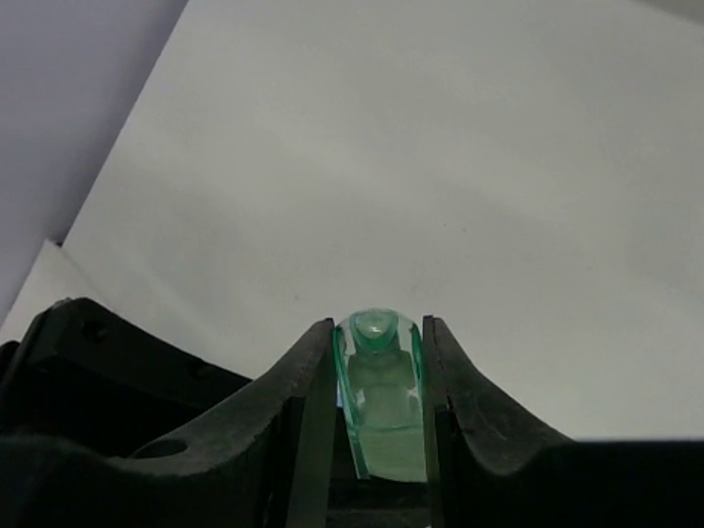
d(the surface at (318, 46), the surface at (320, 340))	44.4cm
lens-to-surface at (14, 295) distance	72.9cm
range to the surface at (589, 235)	35.2cm
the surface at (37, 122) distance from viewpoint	65.0cm
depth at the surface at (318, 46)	52.2cm
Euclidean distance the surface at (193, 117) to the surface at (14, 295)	32.3cm
